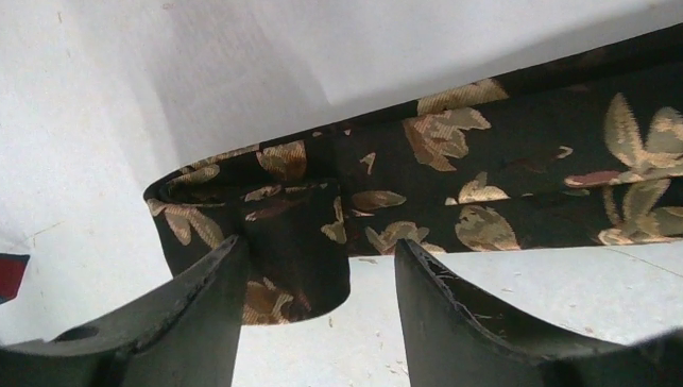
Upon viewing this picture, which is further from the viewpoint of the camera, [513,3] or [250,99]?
[250,99]

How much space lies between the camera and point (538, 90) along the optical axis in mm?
138

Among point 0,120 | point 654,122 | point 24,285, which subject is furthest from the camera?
point 24,285

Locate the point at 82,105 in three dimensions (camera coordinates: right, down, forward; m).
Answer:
(-0.120, -0.040, 0.205)

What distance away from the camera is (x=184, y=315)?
84 millimetres

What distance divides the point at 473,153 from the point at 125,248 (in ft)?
0.58

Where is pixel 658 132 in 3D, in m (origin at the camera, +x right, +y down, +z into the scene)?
(0.087, -0.017, 0.128)

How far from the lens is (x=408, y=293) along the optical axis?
0.13 meters

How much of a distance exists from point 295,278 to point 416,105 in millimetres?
69

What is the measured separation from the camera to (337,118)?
0.17m

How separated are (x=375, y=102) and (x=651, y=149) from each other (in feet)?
0.28

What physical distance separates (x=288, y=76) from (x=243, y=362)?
14.6 centimetres

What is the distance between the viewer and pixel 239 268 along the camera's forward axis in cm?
13.5

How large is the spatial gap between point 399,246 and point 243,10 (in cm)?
10.2

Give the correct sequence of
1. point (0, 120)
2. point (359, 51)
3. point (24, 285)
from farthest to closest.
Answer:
point (24, 285), point (0, 120), point (359, 51)

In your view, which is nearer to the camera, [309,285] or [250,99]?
[309,285]

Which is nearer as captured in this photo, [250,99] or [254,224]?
[254,224]

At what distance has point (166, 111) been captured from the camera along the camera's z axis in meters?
0.19

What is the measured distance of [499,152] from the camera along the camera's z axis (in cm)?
14.2

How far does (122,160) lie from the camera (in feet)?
0.69

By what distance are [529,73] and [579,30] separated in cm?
1.9

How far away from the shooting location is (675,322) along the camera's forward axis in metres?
0.16

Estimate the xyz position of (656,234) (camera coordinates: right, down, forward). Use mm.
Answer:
(96, 12, 141)
